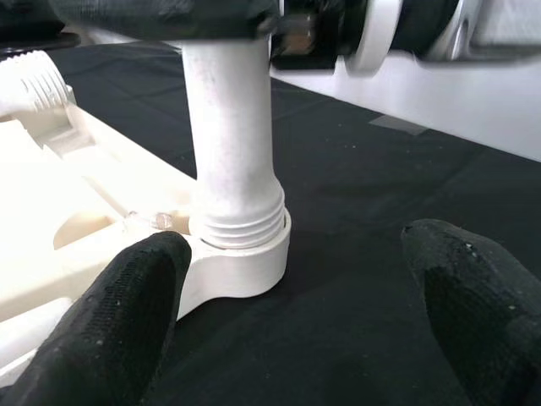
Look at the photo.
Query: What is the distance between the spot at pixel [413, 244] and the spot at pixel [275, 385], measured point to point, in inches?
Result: Around 3.9 in
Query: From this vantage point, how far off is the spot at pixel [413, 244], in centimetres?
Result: Around 9.3 cm
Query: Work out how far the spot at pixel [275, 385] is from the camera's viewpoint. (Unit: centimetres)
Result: Around 15.2 cm
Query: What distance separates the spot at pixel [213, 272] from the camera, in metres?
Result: Around 0.171 m
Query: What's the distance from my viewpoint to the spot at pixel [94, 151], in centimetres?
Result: Around 30.1 cm
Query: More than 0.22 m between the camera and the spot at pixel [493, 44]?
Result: No
